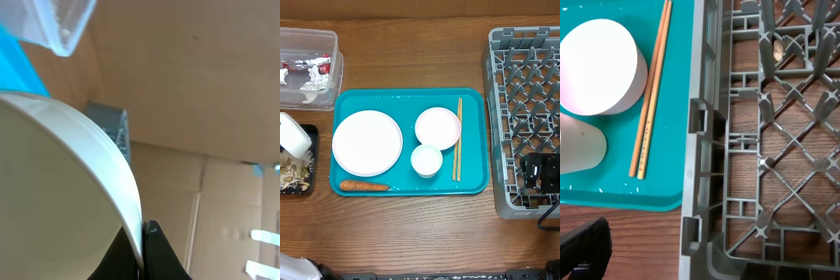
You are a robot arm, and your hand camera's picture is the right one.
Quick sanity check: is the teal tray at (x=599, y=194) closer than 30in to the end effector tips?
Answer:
yep
